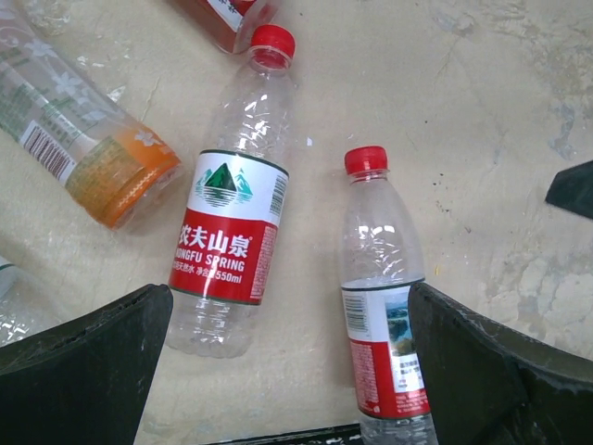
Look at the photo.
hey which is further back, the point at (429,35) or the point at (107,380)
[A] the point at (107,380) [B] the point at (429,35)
[B]
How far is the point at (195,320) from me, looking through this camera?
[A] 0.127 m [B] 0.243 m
[B]
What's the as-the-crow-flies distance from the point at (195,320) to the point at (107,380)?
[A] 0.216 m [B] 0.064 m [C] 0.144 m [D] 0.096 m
[C]
